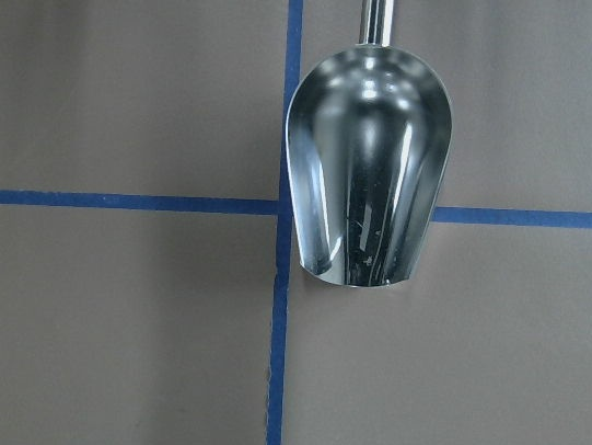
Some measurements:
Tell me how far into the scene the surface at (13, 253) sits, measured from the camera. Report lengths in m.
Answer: Around 0.36 m.
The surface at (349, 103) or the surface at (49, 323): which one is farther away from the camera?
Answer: The surface at (49, 323).
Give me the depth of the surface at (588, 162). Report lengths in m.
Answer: Around 0.32 m.
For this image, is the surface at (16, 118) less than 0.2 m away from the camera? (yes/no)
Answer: No.
